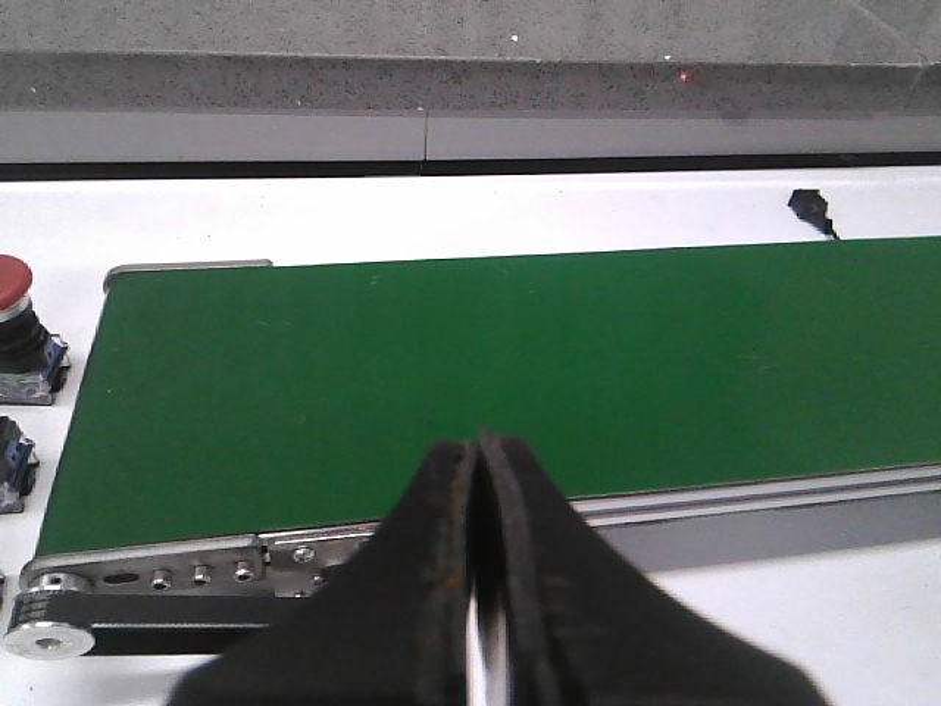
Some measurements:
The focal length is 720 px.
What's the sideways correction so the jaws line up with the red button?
left: 0.213 meters

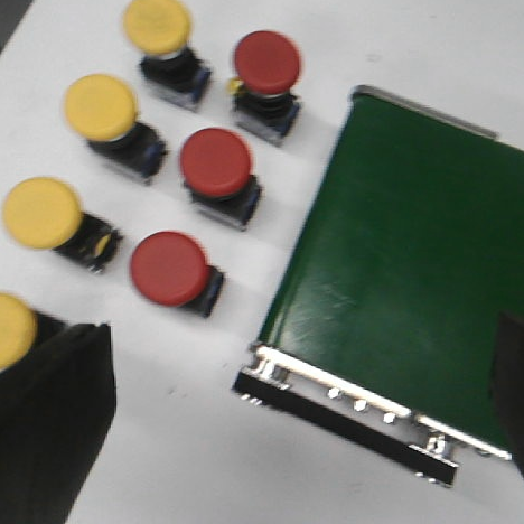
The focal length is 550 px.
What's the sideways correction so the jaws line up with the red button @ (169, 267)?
left: 0.062 meters

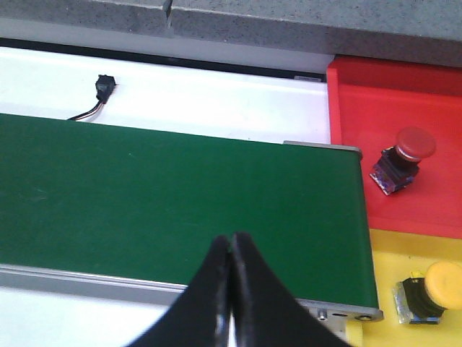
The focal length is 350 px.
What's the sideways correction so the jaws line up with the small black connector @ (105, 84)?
left: 0.161 meters

